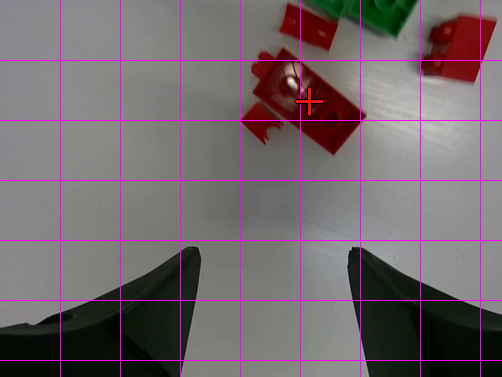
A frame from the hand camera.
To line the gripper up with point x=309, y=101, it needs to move 2.2 cm right.
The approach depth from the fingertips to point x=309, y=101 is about 9.9 cm.
